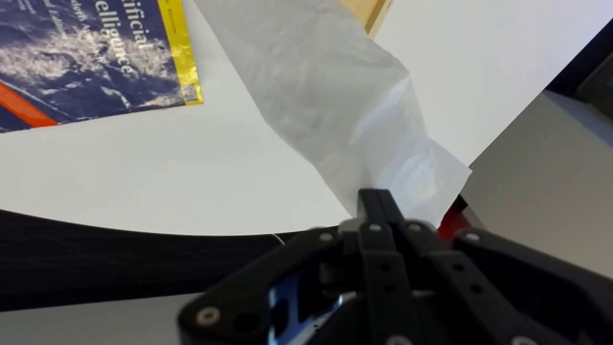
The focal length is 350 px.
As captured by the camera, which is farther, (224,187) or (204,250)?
(204,250)

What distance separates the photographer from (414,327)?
0.073 m

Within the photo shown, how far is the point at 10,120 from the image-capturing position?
0.420 meters

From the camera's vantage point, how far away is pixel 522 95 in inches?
28.55

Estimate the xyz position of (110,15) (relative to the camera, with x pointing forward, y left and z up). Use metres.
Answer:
(0.368, 0.209, 0.165)

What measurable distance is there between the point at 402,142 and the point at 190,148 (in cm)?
46.6

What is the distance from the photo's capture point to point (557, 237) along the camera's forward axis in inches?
55.37

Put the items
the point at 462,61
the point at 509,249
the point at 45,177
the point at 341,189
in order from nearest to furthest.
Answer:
the point at 509,249, the point at 341,189, the point at 45,177, the point at 462,61

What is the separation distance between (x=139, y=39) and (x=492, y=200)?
1.676 metres

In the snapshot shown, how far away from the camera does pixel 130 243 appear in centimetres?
213.1

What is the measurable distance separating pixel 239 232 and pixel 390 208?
0.660 meters

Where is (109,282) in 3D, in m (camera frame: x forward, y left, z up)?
(2.338, 1.335, -0.726)

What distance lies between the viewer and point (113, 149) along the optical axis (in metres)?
0.517

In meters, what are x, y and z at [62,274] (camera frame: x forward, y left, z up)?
(2.139, 1.506, -0.617)

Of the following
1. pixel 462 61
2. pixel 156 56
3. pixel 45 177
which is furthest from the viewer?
pixel 462 61

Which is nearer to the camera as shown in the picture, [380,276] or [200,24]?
[380,276]

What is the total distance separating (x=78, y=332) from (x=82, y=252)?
58.8 cm

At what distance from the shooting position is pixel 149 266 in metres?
2.352

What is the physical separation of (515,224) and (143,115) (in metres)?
1.596

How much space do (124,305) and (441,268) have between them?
2.877 m

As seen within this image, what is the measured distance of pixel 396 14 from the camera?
494mm

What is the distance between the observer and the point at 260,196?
70.2 centimetres

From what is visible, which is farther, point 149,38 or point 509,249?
point 149,38
